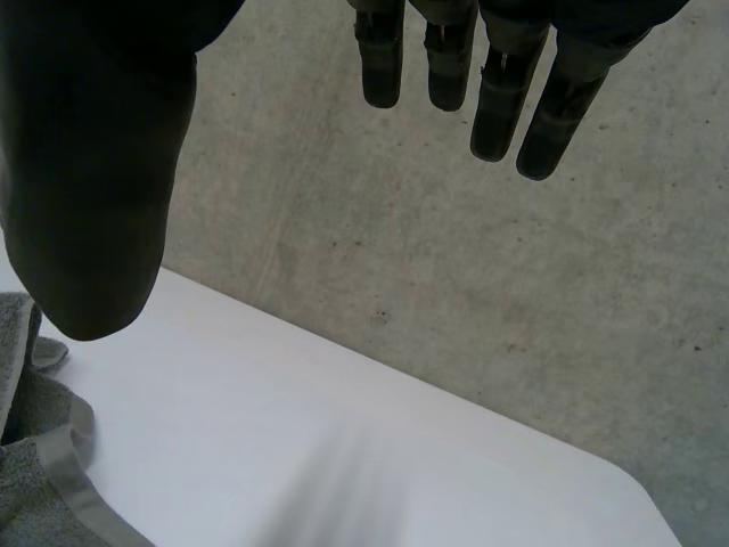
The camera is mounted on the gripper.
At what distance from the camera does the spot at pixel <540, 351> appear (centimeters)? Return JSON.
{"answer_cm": 67.9}
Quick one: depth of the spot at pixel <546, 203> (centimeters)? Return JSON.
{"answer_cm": 64.2}
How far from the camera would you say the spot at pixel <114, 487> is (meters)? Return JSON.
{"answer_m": 0.332}
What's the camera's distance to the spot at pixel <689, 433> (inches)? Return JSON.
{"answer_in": 25.7}
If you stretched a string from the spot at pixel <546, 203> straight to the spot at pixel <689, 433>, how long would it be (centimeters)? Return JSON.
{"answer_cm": 40.0}
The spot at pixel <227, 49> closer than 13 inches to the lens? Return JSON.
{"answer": false}
